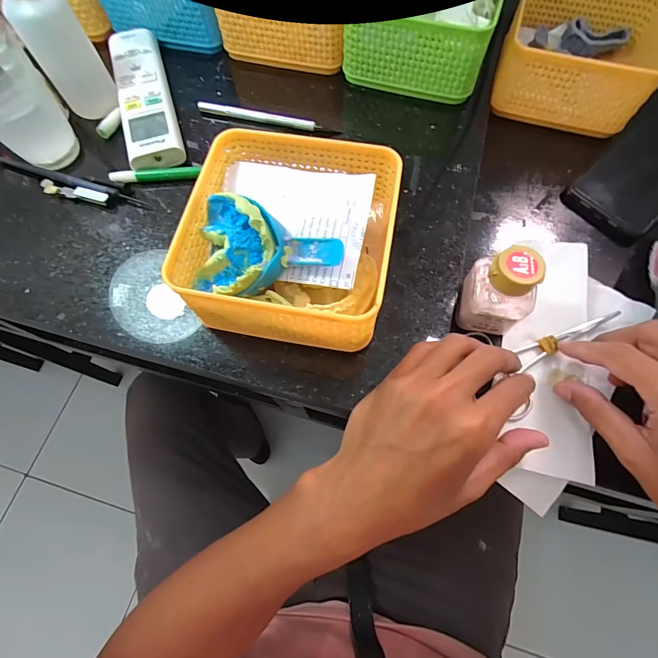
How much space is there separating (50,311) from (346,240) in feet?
0.754

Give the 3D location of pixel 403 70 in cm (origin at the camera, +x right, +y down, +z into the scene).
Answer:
(6.9, -23.9, 33.0)

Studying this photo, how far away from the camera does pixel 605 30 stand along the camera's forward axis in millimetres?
368

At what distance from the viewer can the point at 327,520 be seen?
0.209 m

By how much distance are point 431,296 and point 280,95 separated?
25.9cm

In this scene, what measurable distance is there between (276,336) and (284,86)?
277 millimetres

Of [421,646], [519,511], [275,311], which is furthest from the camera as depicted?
[519,511]

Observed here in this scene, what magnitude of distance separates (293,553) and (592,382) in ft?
0.791

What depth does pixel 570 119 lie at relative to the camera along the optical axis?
1.126ft

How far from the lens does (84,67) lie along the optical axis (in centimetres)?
31.5

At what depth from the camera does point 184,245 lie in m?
0.227

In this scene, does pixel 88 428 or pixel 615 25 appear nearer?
pixel 615 25

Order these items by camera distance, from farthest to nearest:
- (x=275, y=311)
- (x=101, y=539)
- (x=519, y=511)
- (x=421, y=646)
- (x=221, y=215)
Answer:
(x=101, y=539) > (x=519, y=511) > (x=421, y=646) > (x=221, y=215) > (x=275, y=311)

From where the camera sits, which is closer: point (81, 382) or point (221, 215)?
point (221, 215)

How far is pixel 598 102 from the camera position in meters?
0.323

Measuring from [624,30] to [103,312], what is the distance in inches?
22.02

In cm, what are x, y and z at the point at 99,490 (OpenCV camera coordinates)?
(-81.0, 57.1, 126.3)

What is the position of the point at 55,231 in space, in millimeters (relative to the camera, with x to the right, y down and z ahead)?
(-230, -82, 300)

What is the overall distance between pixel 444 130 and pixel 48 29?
339mm

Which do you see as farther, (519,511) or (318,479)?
(519,511)

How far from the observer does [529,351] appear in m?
0.274

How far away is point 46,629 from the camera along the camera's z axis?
1.202 m

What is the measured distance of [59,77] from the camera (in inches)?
12.27
